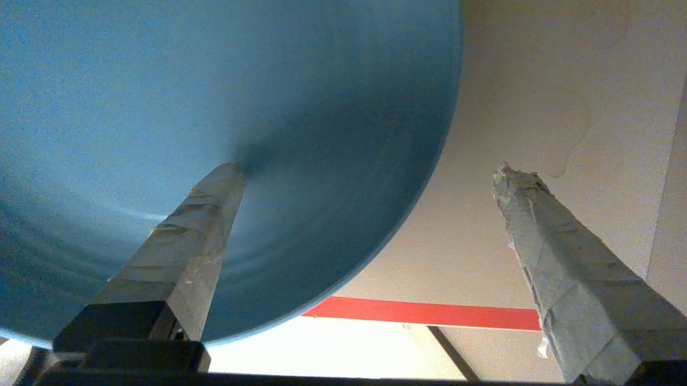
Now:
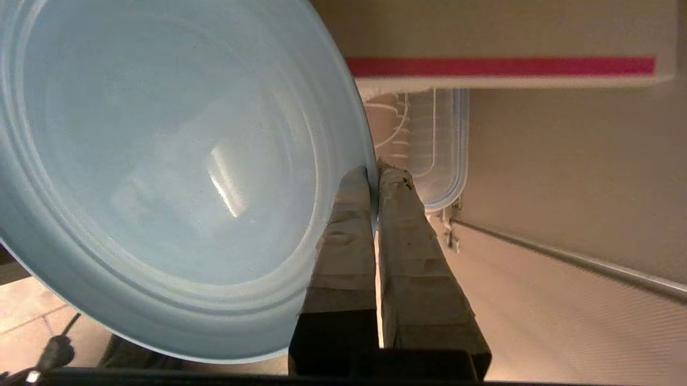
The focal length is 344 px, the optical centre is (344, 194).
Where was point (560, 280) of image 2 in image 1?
out of view
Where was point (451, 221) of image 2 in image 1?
hidden
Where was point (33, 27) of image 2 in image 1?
out of view
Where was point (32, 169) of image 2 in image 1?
out of view
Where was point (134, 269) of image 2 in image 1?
out of view
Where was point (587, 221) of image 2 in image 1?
out of view
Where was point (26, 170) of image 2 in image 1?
out of view
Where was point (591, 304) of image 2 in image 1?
out of view
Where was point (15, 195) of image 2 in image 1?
out of view
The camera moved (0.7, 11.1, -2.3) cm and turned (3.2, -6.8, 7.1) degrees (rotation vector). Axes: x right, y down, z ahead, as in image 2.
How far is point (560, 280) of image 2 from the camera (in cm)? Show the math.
Match in image 1: out of view, so can't triangulate
Estimated depth ~ 24.1 cm
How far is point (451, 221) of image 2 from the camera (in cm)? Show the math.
Match in image 1: hidden, so can't triangulate
Estimated depth ~ 47.6 cm
